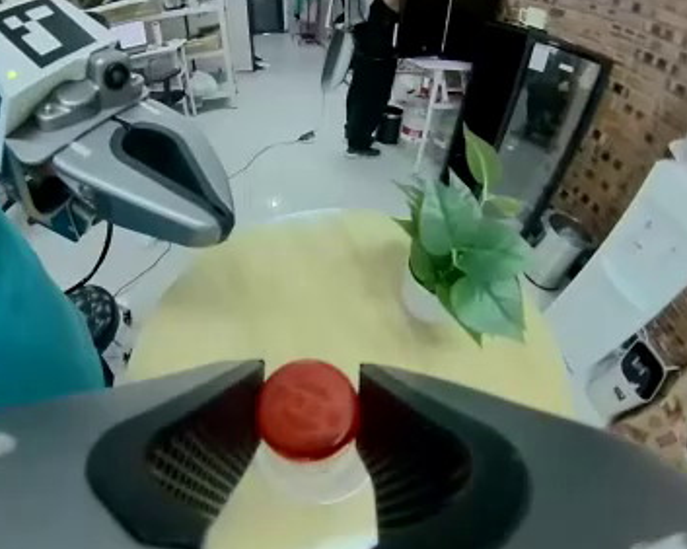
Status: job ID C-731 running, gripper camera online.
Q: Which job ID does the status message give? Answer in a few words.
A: Job ID C-731.
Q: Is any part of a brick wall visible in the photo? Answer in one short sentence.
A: Yes, a brick wall is visible on the right.
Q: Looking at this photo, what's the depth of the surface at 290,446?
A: 3.6 inches
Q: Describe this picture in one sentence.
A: A gripper holds an object with a round red top over a pale yellow round table with a potted plant on it, while another robotic gripper and a person in dark clothes are visible in the room beyond.
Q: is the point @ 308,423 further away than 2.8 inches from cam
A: Yes
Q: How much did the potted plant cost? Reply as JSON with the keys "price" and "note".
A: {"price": null, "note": "The photo can't show what the plant cost."}
